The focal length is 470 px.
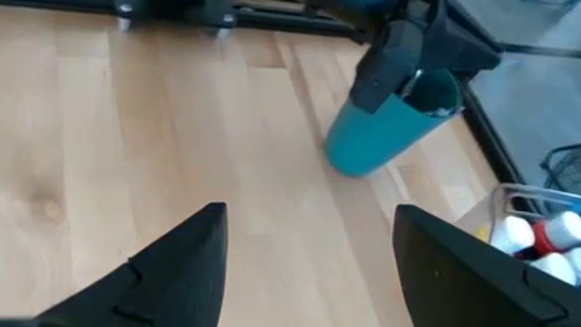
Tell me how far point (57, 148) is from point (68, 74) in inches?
3.07

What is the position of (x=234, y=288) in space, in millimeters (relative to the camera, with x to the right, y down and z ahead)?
(-44, 97, 367)

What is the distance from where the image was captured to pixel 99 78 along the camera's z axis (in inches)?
16.28

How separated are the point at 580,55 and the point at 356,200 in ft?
10.398

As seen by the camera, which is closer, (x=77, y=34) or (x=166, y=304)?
(x=166, y=304)

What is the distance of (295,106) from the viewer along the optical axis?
1.629 feet

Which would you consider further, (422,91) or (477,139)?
(477,139)

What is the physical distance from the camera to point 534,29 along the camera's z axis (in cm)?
292.1

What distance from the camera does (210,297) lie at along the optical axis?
0.285 feet

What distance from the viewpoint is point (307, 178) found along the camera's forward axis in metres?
0.453

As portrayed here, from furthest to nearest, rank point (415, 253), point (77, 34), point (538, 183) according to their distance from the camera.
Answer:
1. point (538, 183)
2. point (77, 34)
3. point (415, 253)

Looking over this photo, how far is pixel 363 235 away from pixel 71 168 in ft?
0.859

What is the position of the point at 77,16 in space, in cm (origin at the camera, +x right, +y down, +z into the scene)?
(-20.7, -14.2, 43.9)

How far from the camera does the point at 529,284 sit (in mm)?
70

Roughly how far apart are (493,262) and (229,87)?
41.8 centimetres

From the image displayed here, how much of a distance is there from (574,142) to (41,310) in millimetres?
2623

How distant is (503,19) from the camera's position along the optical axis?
9.276 ft

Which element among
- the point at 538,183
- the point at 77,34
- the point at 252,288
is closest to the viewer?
the point at 252,288

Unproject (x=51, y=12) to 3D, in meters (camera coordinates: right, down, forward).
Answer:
(-0.228, -0.144, 0.429)

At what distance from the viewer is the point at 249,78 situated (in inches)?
19.33

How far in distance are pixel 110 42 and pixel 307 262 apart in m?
0.277

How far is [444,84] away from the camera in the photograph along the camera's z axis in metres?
0.418

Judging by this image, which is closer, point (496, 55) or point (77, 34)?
point (496, 55)
